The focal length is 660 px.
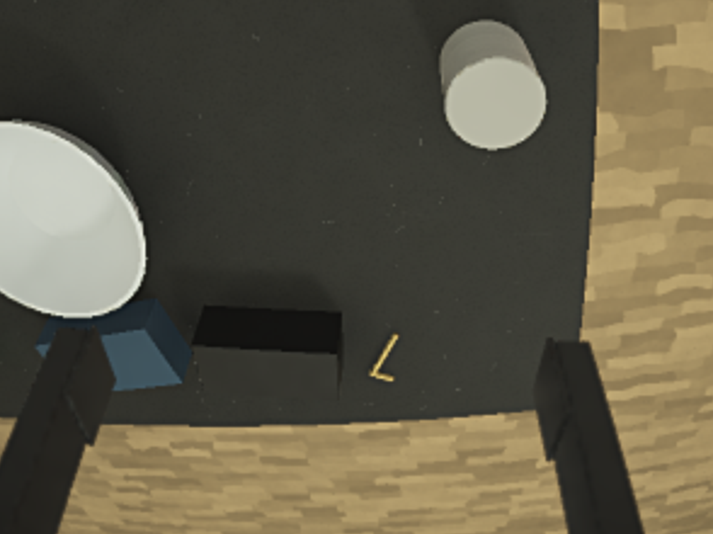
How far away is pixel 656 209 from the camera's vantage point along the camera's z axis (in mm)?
1395

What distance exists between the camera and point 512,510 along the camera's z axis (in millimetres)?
2298

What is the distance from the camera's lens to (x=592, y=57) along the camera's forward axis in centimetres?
28.3

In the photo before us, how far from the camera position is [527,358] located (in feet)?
1.374

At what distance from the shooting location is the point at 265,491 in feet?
7.480

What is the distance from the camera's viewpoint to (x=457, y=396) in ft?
1.469

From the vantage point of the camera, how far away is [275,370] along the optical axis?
384 millimetres
